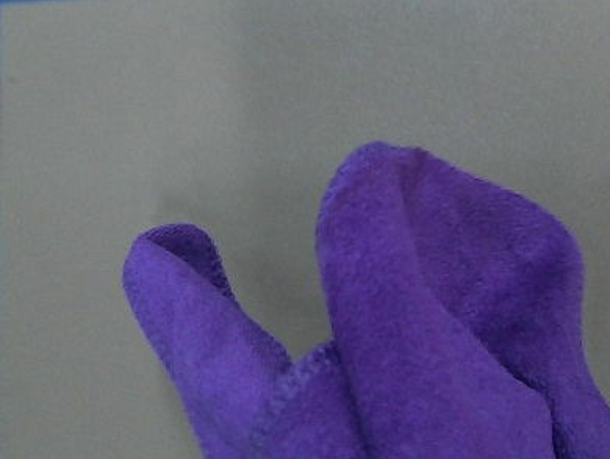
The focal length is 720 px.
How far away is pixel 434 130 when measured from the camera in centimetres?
28.1

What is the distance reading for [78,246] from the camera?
11.95 inches

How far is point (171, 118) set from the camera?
0.982ft

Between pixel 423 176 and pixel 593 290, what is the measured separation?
0.384ft

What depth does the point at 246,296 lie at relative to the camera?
0.291 m

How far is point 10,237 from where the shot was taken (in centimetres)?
30.9

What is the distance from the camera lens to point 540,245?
190 mm

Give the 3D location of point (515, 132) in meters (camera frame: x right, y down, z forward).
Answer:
(0.081, -0.038, 0.275)

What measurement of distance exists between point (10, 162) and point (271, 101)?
0.372 feet

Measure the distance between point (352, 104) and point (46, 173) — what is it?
0.130m

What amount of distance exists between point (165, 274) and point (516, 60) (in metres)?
0.156

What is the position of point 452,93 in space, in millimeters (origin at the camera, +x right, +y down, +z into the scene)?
(58, -53, 280)

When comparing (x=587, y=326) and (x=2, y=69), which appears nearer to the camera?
(x=587, y=326)

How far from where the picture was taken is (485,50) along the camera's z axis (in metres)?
0.278

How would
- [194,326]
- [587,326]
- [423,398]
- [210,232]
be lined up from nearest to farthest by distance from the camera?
1. [423,398]
2. [194,326]
3. [587,326]
4. [210,232]

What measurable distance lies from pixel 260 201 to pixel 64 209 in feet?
0.269

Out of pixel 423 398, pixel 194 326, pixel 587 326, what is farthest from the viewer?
pixel 587 326

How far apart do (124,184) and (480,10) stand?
0.159 metres

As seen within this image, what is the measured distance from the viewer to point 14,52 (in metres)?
0.312

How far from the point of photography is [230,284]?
0.957ft

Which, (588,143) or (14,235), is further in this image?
(14,235)

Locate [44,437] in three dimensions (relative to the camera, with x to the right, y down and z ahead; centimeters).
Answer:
(-10.5, 8.5, 30.2)

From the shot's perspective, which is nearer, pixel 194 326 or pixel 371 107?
pixel 194 326
